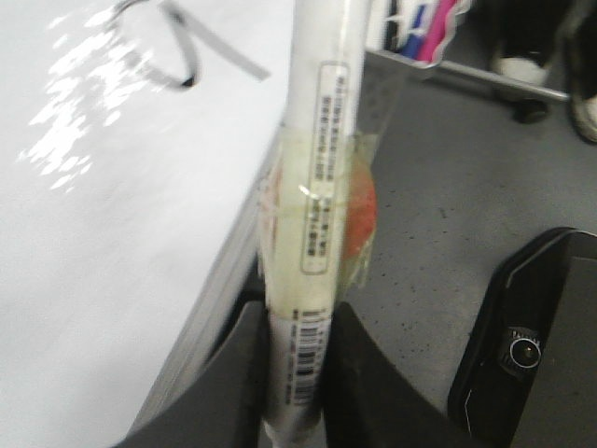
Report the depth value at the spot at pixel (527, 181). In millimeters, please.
It's about 1038 mm away.
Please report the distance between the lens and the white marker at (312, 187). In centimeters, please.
That's 9 cm.
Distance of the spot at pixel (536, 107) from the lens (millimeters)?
1046 mm.
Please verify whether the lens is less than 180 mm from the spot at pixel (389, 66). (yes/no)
no
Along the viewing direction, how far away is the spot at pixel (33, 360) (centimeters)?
Depth: 20 cm.
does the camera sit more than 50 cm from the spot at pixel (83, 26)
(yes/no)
no
